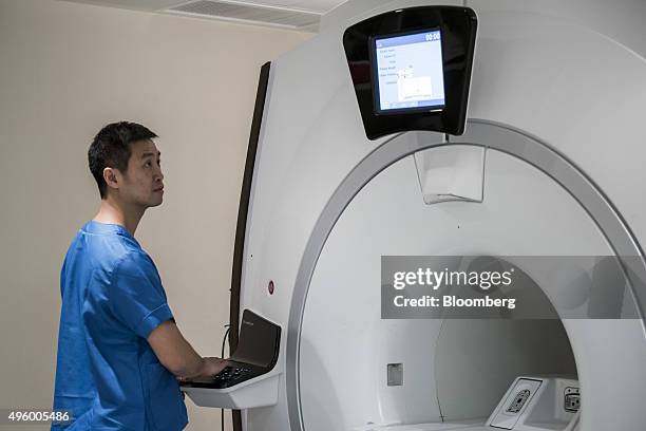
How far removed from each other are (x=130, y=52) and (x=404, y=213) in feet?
7.90

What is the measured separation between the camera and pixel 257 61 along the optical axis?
13.9ft

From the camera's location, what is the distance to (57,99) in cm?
373

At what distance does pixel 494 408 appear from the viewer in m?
2.21

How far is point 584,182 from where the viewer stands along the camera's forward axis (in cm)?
149

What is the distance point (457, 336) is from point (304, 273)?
410mm

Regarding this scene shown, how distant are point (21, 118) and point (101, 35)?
50 cm

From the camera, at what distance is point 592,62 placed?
1.50 m

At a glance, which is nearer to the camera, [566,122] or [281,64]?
[566,122]

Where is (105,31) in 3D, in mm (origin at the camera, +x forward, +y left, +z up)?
(3832, 932, 788)

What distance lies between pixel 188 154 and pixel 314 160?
213 cm

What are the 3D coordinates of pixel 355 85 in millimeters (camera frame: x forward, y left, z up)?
(1843, -66, 268)

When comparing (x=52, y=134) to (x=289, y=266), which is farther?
(x=52, y=134)

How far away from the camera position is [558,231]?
1532 millimetres

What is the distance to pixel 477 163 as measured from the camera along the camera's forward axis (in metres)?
1.67

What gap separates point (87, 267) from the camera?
6.70 ft

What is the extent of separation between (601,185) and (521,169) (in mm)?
164

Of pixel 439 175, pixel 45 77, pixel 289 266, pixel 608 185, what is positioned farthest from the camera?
pixel 45 77

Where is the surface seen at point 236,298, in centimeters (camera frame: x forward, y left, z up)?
(228, 22, -21)

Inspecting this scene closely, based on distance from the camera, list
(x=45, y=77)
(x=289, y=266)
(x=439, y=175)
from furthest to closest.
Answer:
(x=45, y=77), (x=289, y=266), (x=439, y=175)

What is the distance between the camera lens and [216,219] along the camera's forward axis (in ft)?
13.6

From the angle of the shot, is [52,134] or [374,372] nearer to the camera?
[374,372]

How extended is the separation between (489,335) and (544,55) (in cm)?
85
